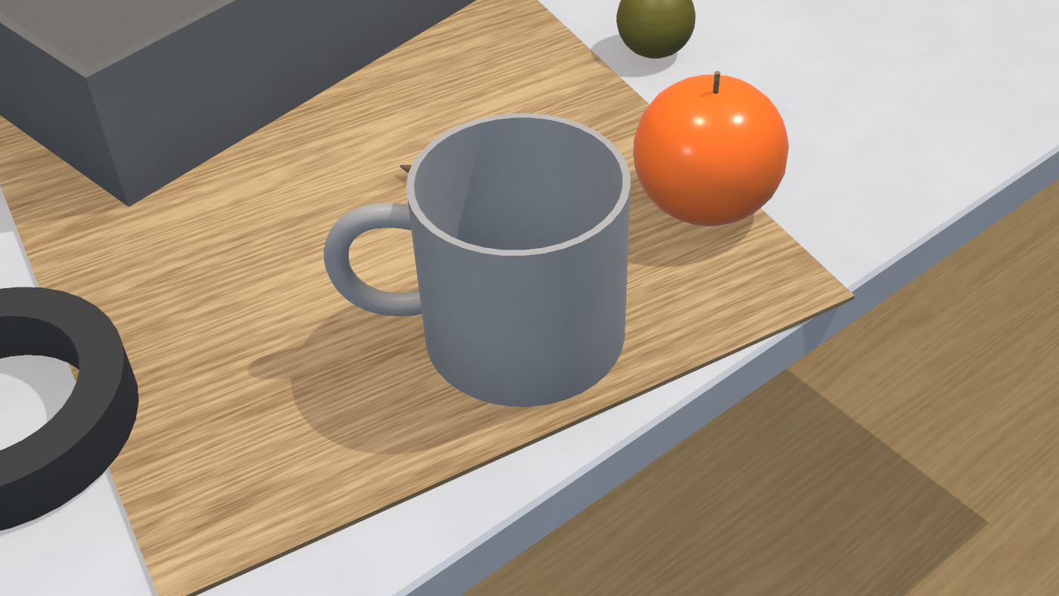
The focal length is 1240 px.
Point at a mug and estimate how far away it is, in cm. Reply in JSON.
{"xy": [501, 297], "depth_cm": 46.1}
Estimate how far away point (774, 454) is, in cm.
144.7
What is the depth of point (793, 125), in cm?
63.8
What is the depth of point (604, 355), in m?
0.505
